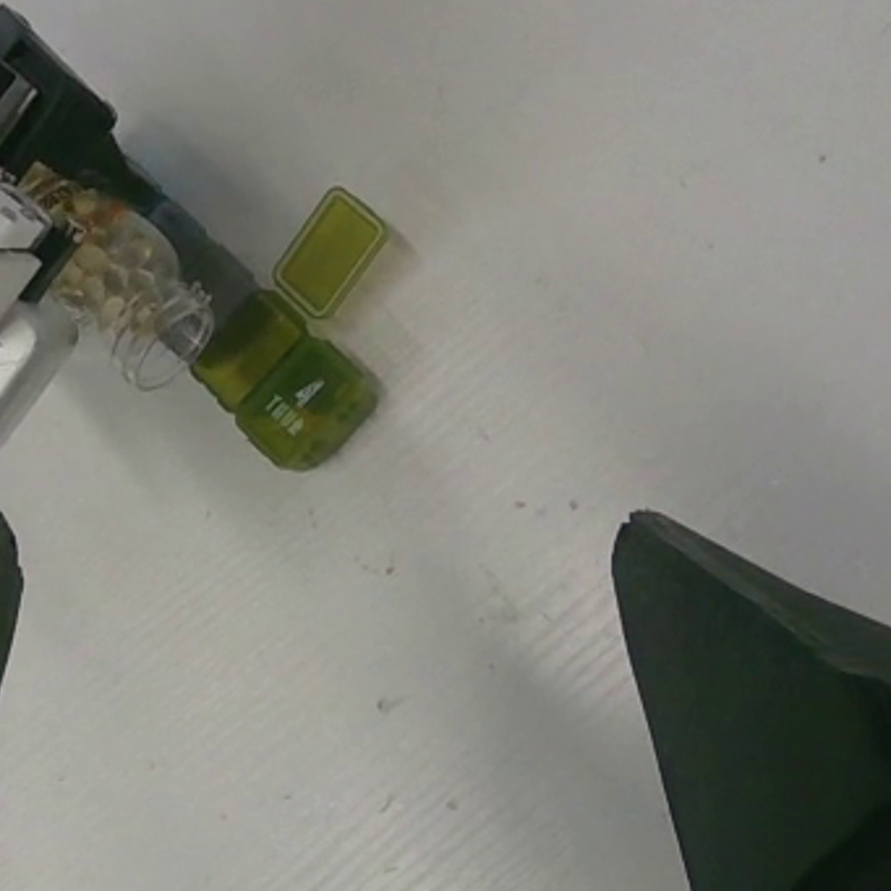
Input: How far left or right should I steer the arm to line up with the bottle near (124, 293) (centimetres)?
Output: Left: 6.3 cm
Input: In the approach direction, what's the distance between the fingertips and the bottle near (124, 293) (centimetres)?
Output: 15.2 cm
